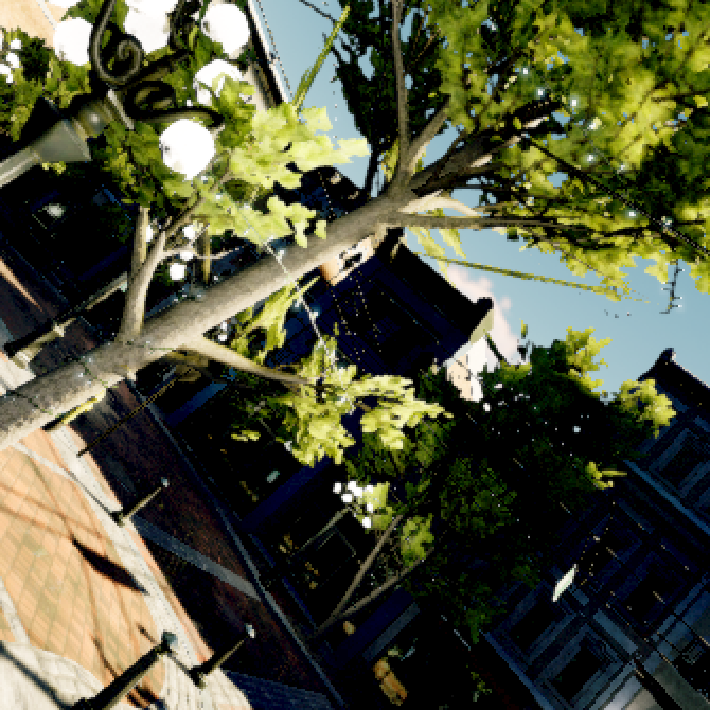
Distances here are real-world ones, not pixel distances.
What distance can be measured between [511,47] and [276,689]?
11.7 meters

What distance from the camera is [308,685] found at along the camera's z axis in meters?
15.3

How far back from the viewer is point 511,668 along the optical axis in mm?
19628

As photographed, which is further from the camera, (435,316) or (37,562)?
(435,316)

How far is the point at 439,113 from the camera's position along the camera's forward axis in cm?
463

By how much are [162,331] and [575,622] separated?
18539 mm

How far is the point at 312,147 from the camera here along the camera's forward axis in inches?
133

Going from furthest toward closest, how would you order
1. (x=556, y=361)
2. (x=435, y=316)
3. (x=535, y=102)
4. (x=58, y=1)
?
1. (x=435, y=316)
2. (x=556, y=361)
3. (x=535, y=102)
4. (x=58, y=1)

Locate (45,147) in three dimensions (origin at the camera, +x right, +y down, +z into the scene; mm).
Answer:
(-1492, -1027, 3270)

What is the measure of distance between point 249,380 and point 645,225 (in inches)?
149

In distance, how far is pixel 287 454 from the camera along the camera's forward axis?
24.0 m

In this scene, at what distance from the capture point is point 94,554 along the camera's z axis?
8.81 metres

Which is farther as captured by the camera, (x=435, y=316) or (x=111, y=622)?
(x=435, y=316)

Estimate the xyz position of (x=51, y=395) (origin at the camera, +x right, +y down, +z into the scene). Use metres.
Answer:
(-2.07, 0.24, 4.84)

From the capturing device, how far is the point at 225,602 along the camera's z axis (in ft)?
45.3

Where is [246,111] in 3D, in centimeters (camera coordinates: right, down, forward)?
(-52, -120, 321)

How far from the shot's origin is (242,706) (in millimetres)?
10268

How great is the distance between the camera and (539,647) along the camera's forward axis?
20075 mm

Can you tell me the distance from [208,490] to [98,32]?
780 inches

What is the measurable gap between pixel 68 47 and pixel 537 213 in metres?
3.18

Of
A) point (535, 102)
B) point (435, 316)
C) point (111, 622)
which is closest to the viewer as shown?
point (535, 102)

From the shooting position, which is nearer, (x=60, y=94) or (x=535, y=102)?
(x=535, y=102)

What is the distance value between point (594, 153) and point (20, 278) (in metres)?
18.8
